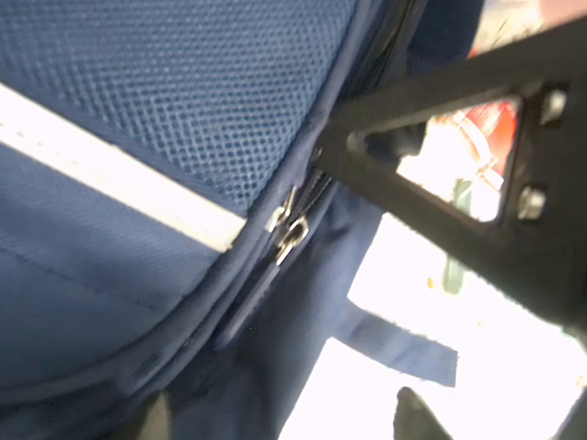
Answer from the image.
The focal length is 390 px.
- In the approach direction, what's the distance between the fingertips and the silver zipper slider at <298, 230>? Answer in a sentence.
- Only counting the approach direction, the silver zipper slider at <298, 230> is forward of the fingertip plane by 48 mm.
